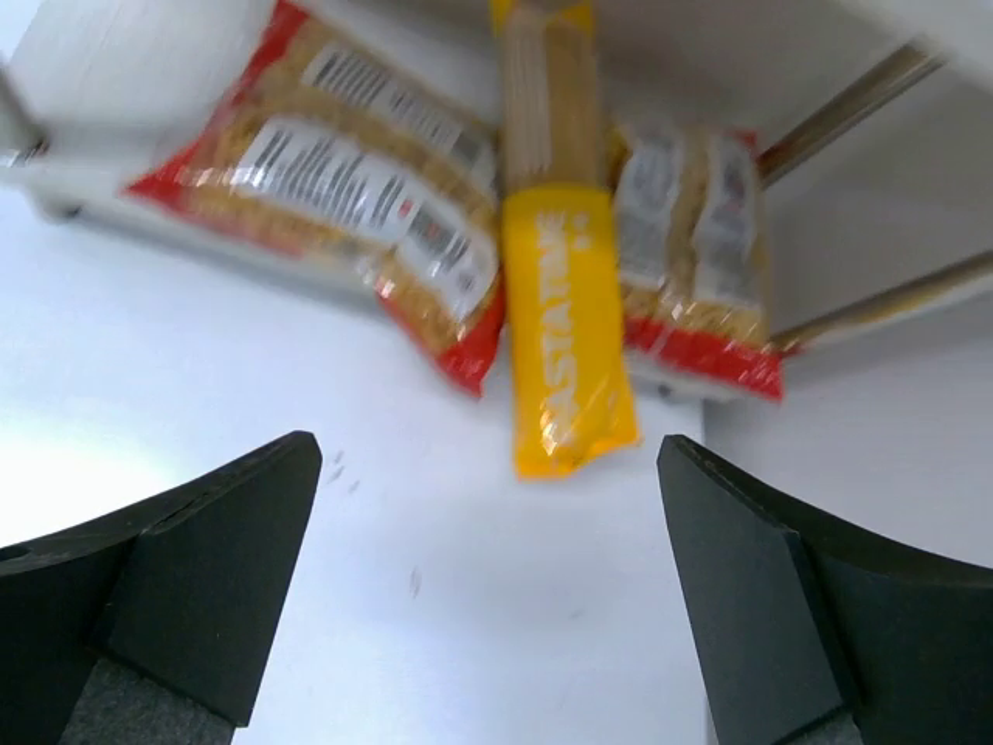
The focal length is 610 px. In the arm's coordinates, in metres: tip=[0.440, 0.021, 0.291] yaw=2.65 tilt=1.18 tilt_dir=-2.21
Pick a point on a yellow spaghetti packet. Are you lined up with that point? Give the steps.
Yellow spaghetti packet: at (574, 395)
Spot straight below the gripper: (362, 508)
Error right in the image ≈ 0.092 m
Error up in the image ≈ 0.054 m
Image right, in the arm's axes = (cos(yaw), sin(yaw)) = (cos(2.65), sin(2.65)) = (-0.882, 0.472)
Image up, in the arm's axes = (-sin(yaw), cos(yaw)) = (-0.472, -0.882)
Move = error right × image right + error up × image up = 0.092 × (-0.882, 0.472) + 0.054 × (-0.472, -0.882) = (-0.107, -0.004) m
Goal = tip + move = (0.440, 0.021) + (-0.107, -0.004) = (0.333, 0.017) m
Length of the move = √((-0.107)² + (-0.004)²) = 0.107 m
Lined up (within 0.02 m)? 0.107 ≥ 0.02, so no
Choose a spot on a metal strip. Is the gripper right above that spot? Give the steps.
Metal strip: at (908, 65)
Spot straight below the gripper: (362, 508)
Error right in the image ≈ 0.274 m
Error up in the image ≈ 0.250 m
Image right, in the arm's axes = (cos(yaw), sin(yaw)) = (cos(2.65), sin(2.65)) = (-0.882, 0.472)
Image up, in the arm's axes = (-sin(yaw), cos(yaw)) = (-0.472, -0.882)
Move = error right × image right + error up × image up = 0.274 × (-0.882, 0.472) + 0.250 × (-0.472, -0.882) = (-0.360, -0.091) m
Goal = tip + move = (0.440, 0.021) + (-0.360, -0.091) = (0.080, -0.070) m
Length of the move = √((-0.360)² + (-0.091)²) = 0.371 m
Lined up (within 0.02 m)? 0.371 ≥ 0.02, so no
